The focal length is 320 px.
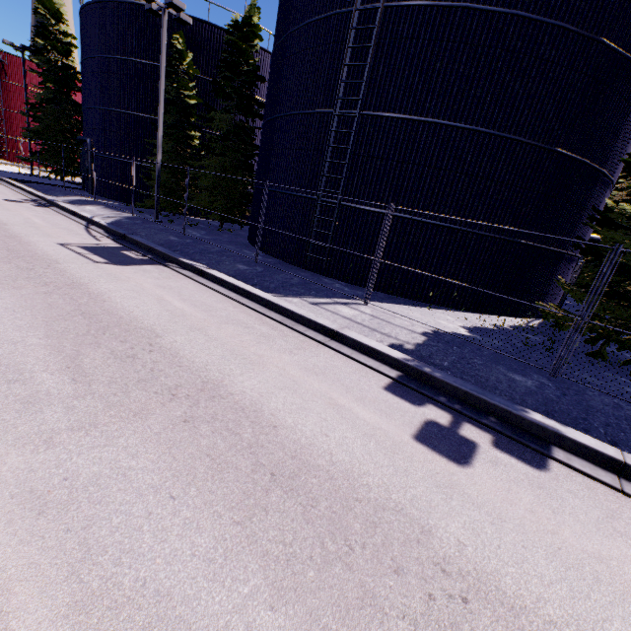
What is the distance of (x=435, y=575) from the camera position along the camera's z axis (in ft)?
8.92

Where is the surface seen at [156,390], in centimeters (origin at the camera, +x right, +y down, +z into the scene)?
(-215, 102, 426)

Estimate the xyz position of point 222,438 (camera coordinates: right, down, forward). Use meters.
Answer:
(-1.09, 1.44, 3.70)

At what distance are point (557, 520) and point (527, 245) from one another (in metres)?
11.0

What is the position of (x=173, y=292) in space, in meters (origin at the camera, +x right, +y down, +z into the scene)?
(-3.61, -0.59, 8.00)

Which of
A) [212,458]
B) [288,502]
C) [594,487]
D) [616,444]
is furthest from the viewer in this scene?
[616,444]

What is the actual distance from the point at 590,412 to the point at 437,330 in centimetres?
376

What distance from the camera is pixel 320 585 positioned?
247cm

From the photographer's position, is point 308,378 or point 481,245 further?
point 481,245

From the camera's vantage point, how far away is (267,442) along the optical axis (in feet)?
12.4

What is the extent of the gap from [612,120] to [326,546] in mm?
15978

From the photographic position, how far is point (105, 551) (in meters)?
2.38

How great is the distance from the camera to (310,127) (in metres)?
12.6

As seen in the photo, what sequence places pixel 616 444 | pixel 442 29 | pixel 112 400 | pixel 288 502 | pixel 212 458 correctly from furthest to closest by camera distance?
pixel 442 29 → pixel 616 444 → pixel 112 400 → pixel 212 458 → pixel 288 502

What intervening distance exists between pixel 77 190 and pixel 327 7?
23.6m

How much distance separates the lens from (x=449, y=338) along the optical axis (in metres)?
8.67

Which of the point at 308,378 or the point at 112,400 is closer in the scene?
the point at 112,400

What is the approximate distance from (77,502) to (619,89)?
17273 mm

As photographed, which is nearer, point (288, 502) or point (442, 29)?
point (288, 502)

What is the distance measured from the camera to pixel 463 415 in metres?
5.27

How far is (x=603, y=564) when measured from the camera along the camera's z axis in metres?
3.16

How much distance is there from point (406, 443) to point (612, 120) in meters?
14.3

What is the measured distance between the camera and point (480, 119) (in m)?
10.3
